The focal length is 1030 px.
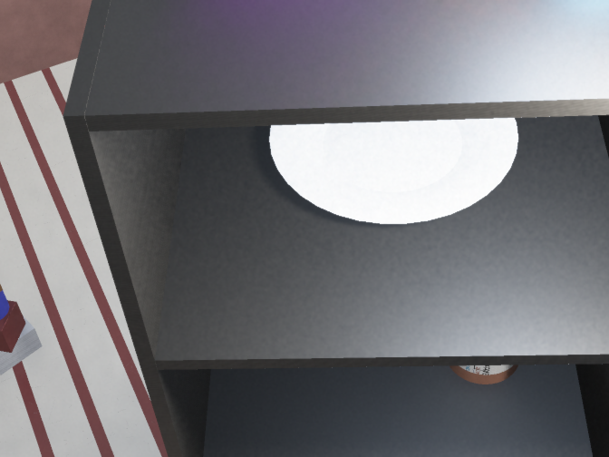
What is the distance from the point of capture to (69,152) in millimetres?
1451

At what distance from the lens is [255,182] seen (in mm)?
775

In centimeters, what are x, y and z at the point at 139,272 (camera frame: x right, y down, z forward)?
(-10.1, 2.7, 63.1)

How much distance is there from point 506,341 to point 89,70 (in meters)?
0.317

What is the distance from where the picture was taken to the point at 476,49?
20.78 inches

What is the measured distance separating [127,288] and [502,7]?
26.9 cm

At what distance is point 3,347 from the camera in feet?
3.858

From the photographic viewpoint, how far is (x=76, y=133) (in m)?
0.520

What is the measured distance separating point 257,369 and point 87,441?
317 millimetres

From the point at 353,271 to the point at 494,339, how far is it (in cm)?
10.7

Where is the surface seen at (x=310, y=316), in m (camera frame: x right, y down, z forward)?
(0.004, 0.058, 0.690)

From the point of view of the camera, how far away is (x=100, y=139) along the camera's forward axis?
0.542 metres

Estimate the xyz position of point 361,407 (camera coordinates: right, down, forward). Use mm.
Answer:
(49, 154, 891)

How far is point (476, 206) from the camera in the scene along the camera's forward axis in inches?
29.42

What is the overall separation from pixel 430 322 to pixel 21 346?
67.2 cm

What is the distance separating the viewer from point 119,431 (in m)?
1.148

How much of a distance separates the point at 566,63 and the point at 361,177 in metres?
0.269

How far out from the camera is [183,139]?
80.6 cm
